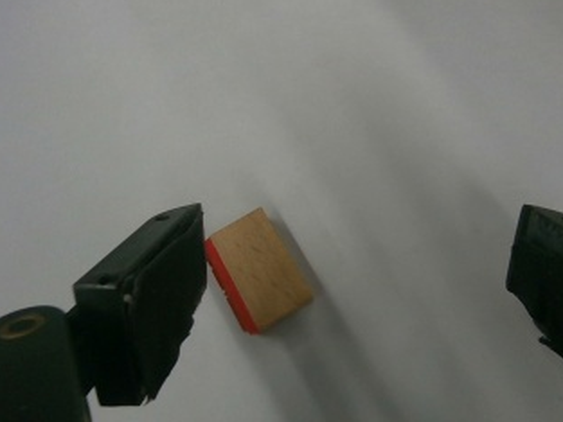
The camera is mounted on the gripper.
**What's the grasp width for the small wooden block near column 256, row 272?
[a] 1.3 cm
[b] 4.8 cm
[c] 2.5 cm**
c

